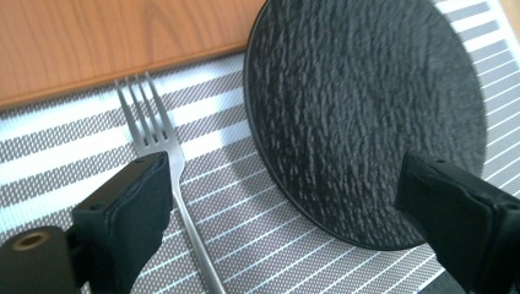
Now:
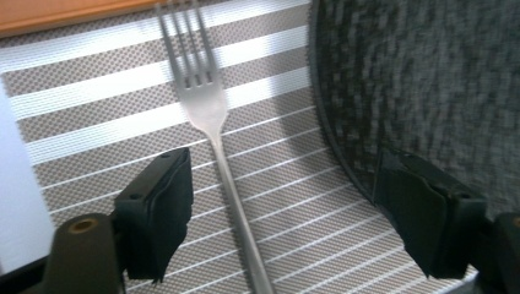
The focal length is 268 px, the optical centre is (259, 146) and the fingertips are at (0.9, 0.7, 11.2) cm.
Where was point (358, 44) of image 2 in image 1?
[287, 97]
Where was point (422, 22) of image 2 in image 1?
[334, 76]
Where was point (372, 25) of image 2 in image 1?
[295, 81]
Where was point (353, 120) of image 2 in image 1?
[292, 157]
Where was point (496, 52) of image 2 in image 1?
[394, 93]
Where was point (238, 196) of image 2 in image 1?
[200, 239]
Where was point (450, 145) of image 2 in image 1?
[378, 169]
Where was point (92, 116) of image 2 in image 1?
[56, 181]
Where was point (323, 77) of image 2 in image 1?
[260, 125]
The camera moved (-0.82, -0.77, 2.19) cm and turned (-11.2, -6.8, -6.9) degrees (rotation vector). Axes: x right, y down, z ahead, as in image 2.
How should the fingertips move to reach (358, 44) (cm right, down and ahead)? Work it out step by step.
In image 1: (287, 97)
Lens distortion: small
Without the rotation = (287, 97) rotated by (11.2, 6.8, 6.9) degrees = (332, 45)
Shift in x = 332 - 358 = -26 px
Pixels from centre = 332 - 259 = 73 px
Depth = (focal length * move right - pixels from centre * move ahead) / shift = (268 * (-0.82) - 73 * 2.19) / (-26) = (-219.76 - 159.87) / (-26) = -379.63 / (-26) = 14.6 cm
Right of the camera = (x - centre x) * depth / focal length = (358 - 259) * 14.6 / 268 = 5.4 cm
Down from the camera = (y - centre y) * depth / focal length = (44 - 146) * 14.6 / 268 = -5.6 cm
From the fingertips = (right, down, depth) - fingertips = (5.4, -5.6, 14.6) - (0.9, 0.7, 11.2) = (4.5, -6.3, 3.4) cm
Would closing now pinch that exact spot? no
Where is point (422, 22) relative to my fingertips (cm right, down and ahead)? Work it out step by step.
In image 1: (334, 76)
Lens distortion: small
Without the rotation = (334, 76) rotated by (11.2, 6.8, 6.9) degrees = (389, 25)
Shift in x = 389 - 422 = -33 px
Pixels from centre = 389 - 259 = 130 px
Depth = (focal length * move right - pixels from centre * move ahead) / shift = (268 * (-0.82) - 130 * 2.19) / (-33) = (-219.76 - 284.7) / (-33) = -504.46 / (-33) = 15.3 cm
Right of the camera ~ 9.4 cm
Down from the camera ~ -7.2 cm
From the fingertips = (right, down, depth) - fingertips = (9.4, -7.2, 15.3) - (0.9, 0.7, 11.2) = (8.5, -7.9, 4.1) cm
Would closing now pinch that exact spot? no
